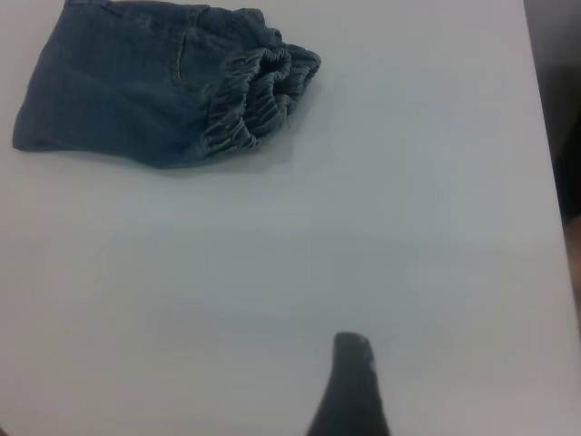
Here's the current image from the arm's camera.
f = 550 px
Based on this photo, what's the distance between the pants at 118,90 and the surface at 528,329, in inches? 16.9 inches
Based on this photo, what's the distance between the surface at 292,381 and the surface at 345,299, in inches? 3.1 inches
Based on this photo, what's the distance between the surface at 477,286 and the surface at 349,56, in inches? 11.3 inches
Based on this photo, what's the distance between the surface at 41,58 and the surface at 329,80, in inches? 11.7 inches
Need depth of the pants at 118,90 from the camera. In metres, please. 0.547 metres
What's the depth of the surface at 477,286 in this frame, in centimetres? 45.2 centimetres
